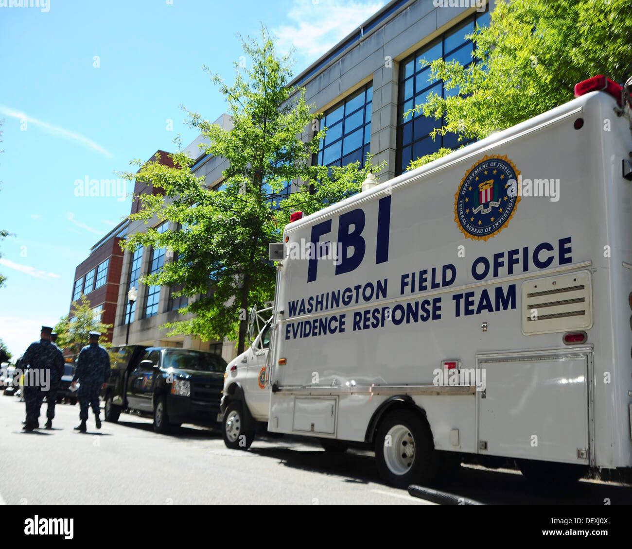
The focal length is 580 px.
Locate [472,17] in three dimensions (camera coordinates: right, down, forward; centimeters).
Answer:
(486, -799, 1794)

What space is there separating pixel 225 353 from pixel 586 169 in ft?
89.3

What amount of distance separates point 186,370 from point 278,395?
5.12 meters

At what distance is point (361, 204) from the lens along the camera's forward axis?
7656mm

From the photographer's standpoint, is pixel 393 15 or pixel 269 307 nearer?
pixel 269 307

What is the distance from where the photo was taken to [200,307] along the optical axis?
17109 millimetres

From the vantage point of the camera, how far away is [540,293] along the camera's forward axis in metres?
5.10

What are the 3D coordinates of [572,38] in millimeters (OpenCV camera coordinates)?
(4159, -3828, 9359)

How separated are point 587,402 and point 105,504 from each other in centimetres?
394

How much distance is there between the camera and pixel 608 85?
518cm

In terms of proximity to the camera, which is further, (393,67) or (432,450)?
(393,67)

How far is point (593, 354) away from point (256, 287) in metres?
12.9

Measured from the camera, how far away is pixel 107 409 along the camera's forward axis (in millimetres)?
15164

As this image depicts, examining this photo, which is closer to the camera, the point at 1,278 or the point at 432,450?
the point at 432,450

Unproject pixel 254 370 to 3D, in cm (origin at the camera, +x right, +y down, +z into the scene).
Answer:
(-104, 162, 977)

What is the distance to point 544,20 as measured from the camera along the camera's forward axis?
9.77 m

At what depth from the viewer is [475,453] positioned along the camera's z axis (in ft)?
17.5

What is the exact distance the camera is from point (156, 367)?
13227 millimetres

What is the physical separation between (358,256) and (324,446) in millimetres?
3521

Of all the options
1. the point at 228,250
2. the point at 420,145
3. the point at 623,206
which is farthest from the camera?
the point at 420,145

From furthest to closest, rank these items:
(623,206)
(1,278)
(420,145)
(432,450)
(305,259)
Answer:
(1,278) → (420,145) → (305,259) → (432,450) → (623,206)

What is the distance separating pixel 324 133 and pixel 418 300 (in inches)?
519

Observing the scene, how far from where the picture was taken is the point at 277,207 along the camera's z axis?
1798cm
